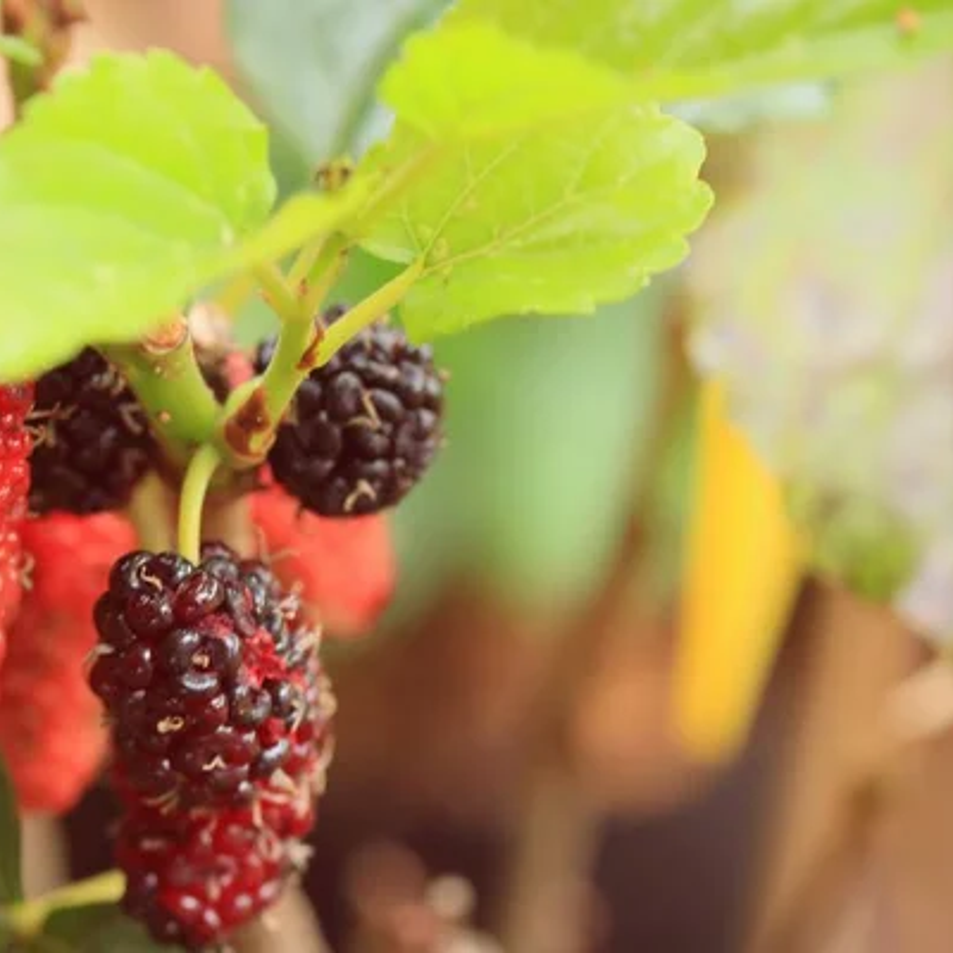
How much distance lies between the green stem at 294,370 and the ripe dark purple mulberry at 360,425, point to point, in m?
Roughly 0.014 m.

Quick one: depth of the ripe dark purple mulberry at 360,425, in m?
Roughly 0.153 m.

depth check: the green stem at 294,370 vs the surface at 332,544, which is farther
The surface at 332,544.

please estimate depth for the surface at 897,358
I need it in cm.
Roughly 22.6 cm.

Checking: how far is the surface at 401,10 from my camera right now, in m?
Roughly 0.199 m.

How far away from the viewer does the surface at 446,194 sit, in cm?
Roughly 13.8 cm.

